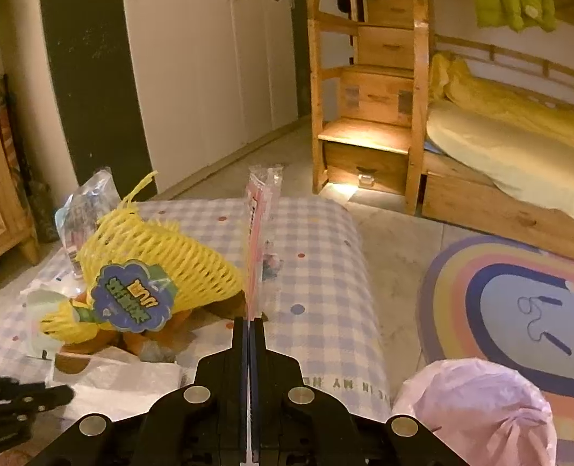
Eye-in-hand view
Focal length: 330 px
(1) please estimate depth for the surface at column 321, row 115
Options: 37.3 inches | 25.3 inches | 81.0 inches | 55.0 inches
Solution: 55.0 inches
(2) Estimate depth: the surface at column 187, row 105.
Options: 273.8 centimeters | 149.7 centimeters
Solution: 149.7 centimeters
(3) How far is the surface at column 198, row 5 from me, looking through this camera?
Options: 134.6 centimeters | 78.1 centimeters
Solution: 134.6 centimeters
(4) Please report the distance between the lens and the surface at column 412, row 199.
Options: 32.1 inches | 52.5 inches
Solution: 52.5 inches
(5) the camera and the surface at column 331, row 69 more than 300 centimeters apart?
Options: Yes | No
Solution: No
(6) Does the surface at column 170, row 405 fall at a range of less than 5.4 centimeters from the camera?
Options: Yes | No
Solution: No
